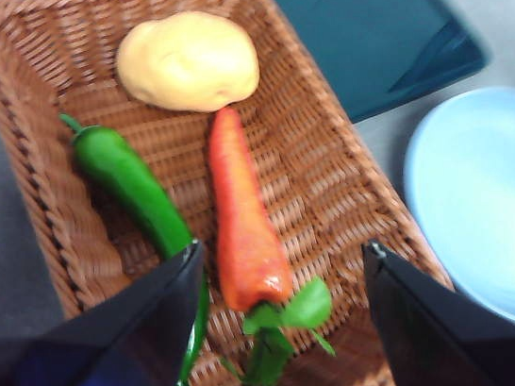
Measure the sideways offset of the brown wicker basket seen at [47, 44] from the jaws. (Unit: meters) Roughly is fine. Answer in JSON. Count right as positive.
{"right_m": -0.15}
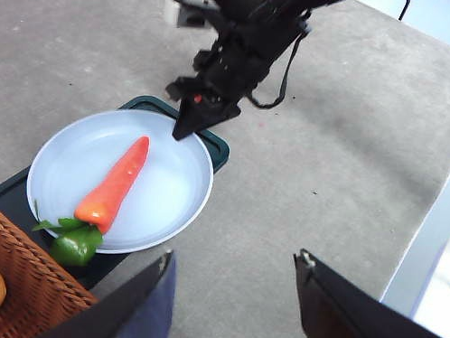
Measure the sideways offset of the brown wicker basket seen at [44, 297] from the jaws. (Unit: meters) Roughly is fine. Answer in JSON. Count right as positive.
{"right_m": -0.17}
